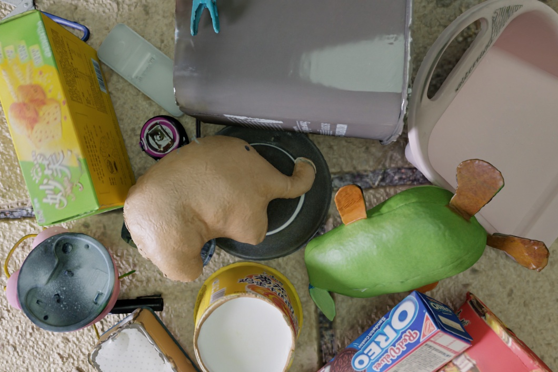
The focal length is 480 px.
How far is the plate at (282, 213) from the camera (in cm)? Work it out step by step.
Edges: (265, 129), (265, 260)
True size across the line of sight: about 16.2 cm
Size in pixels = 260 - 129 = 131 px
Distance = focal length * true size / size in pixels = 480 * 16.2 / 131 = 59.4 cm
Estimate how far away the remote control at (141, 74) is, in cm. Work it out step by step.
Edges: (99, 47), (183, 113)
True size across the line of sight: about 13.4 cm
Size in pixels = sqrt((183 - 99)^2 + (113 - 47)^2) = 107 px
Distance = focal length * true size / size in pixels = 480 * 13.4 / 107 = 60.1 cm
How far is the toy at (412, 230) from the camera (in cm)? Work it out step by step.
Edges: (310, 295), (541, 241)
True size across the line of sight: about 25.5 cm
Size in pixels = sqrt((541 - 310)^2 + (295 - 241)^2) = 237 px
Distance = focal length * true size / size in pixels = 480 * 25.5 / 237 = 51.6 cm
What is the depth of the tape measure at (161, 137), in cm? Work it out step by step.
Edges: (140, 147), (181, 124)
True size across the line of sight: about 5.8 cm
Size in pixels = sqrt((181 - 140)^2 + (147 - 124)^2) = 47 px
Distance = focal length * true size / size in pixels = 480 * 5.8 / 47 = 59.2 cm
